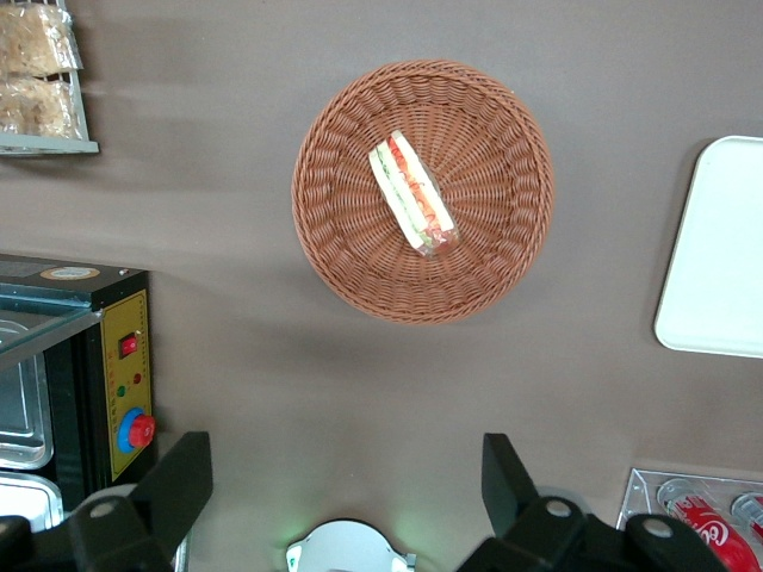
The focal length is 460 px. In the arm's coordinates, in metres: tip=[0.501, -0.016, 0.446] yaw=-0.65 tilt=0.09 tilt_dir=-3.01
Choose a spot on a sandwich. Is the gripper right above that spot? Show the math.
Sandwich: at (414, 197)
Where the gripper would land: (396, 254)
Offset right in the image ≈ 0.023 m
Offset up in the image ≈ 0.074 m
Image right, in the arm's axes = (cos(yaw), sin(yaw)) = (cos(-0.65), sin(-0.65)) = (0.796, -0.605)
Image up, in the arm's axes = (-sin(yaw), cos(yaw)) = (0.605, 0.796)
Move = offset right · image right + offset up · image up = 0.023 · (0.796, -0.605) + 0.074 · (0.605, 0.796) = (0.063, 0.045) m
Target = tip + move = (0.501, -0.016) + (0.063, 0.045) = (0.564, 0.029) m
Distance to move = √(0.063² + 0.045²) = 0.077 m
Lined up (within 0.02 m)? 0.077 ≥ 0.02, so no
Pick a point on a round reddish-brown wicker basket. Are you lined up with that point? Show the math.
Round reddish-brown wicker basket: at (347, 274)
Where the gripper would land: (396, 254)
Offset right in the image ≈ -0.058 m
Offset up in the image ≈ -0.021 m
Image right, in the arm's axes = (cos(yaw), sin(yaw)) = (cos(-0.65), sin(-0.65)) = (0.796, -0.605)
Image up, in the arm's axes = (-sin(yaw), cos(yaw)) = (0.605, 0.796)
Move = offset right · image right + offset up · image up = -0.058 · (0.796, -0.605) + (-0.021) · (0.605, 0.796) = (-0.059, 0.018) m
Target = tip + move = (0.501, -0.016) + (-0.059, 0.018) = (0.442, 0.002) m
Distance to move = √((-0.059)² + 0.018²) = 0.062 m
Lined up (within 0.02 m)? 0.062 ≥ 0.02, so no
